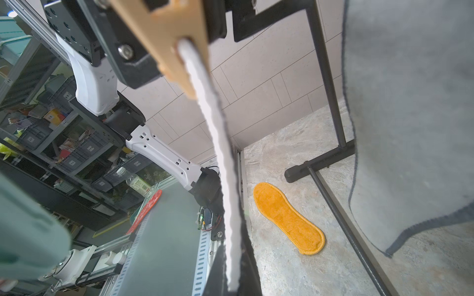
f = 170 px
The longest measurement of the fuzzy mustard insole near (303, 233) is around 9.4 in.
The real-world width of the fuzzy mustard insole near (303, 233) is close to 2.3 in.
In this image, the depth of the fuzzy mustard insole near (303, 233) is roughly 14.5 in.
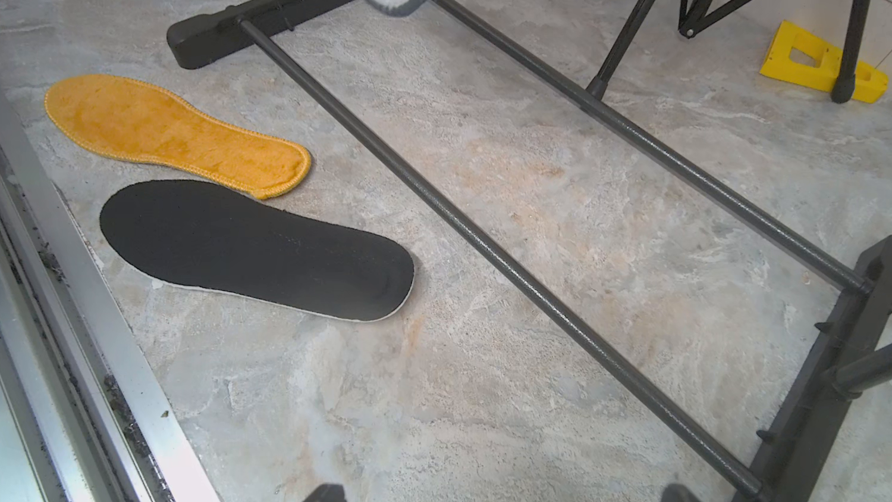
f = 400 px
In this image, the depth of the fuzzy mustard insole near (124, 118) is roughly 13.4 in.
